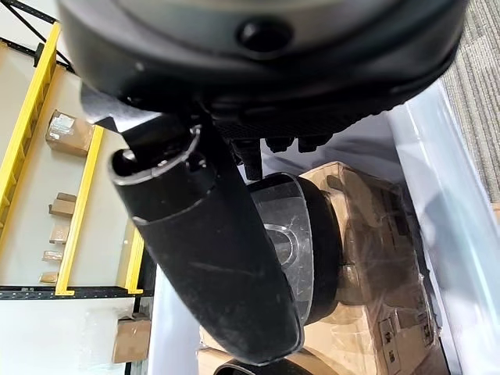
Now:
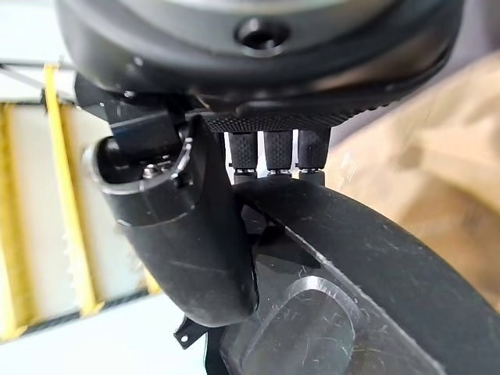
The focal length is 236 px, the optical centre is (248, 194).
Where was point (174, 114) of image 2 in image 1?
on the gripper
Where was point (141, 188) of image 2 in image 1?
moved
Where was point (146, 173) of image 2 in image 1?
moved
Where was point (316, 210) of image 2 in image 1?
moved
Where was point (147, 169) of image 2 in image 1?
moved
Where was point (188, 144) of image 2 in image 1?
moved
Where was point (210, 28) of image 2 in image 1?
moved
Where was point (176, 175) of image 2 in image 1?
moved
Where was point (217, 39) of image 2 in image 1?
moved
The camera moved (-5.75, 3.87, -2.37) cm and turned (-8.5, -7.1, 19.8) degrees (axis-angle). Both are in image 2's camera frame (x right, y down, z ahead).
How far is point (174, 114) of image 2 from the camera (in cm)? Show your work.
Match in image 1: it moves with the camera, so can't triangulate
Estimated depth ≈ 6.2 cm
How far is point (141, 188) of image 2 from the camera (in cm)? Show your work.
Match in image 1: it moved, so can't triangulate
Estimated depth ≈ 5.7 cm
